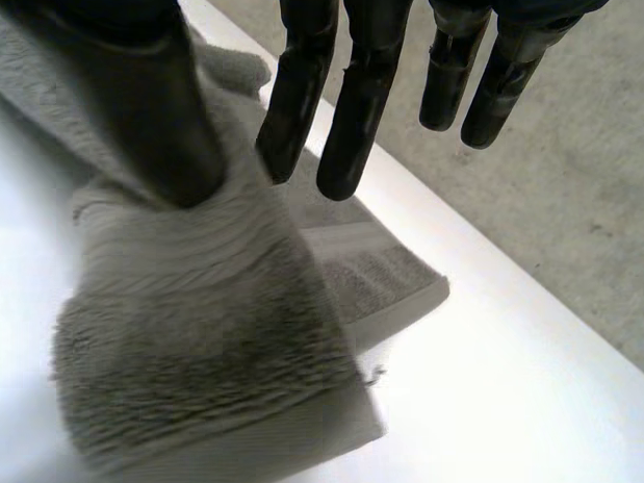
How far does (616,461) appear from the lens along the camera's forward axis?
0.372m

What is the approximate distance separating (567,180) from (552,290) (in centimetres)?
16.0

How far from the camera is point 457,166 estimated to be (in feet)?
2.085

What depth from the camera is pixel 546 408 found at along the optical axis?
1.219 ft

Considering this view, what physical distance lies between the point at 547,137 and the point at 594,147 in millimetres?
58

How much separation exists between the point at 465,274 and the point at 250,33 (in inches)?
23.99

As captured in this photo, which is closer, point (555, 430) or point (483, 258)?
point (555, 430)

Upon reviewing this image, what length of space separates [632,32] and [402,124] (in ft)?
1.013

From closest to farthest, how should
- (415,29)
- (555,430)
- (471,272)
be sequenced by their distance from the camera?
(555,430)
(471,272)
(415,29)

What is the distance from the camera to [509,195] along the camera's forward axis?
0.606m

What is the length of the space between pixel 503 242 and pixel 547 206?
3.13 inches

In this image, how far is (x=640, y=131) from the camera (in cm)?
51.4

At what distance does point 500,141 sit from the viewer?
597 millimetres

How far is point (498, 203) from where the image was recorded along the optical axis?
2.020ft

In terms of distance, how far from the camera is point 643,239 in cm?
53.4

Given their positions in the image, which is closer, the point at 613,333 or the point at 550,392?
the point at 550,392

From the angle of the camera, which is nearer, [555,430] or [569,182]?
[555,430]

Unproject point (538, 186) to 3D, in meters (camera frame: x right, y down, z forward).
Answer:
(0.309, -0.078, 0.584)

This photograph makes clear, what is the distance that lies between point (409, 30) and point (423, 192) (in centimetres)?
25.2

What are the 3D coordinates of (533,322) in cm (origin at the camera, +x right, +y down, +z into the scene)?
(25.2, 9.6, 49.1)

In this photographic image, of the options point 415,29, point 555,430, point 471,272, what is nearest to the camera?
point 555,430

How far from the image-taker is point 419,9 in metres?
0.618

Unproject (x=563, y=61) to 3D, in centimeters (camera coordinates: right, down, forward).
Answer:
(32.2, -23.9, 54.0)
